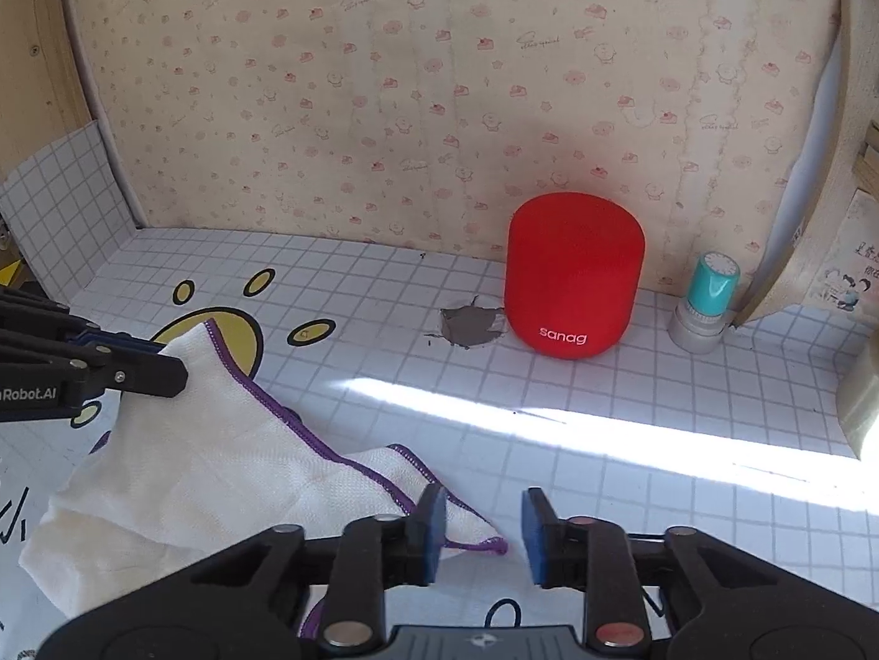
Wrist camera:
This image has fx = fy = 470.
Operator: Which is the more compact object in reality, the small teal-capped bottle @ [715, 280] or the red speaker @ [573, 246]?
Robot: the small teal-capped bottle
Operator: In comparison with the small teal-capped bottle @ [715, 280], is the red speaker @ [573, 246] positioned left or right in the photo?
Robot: left
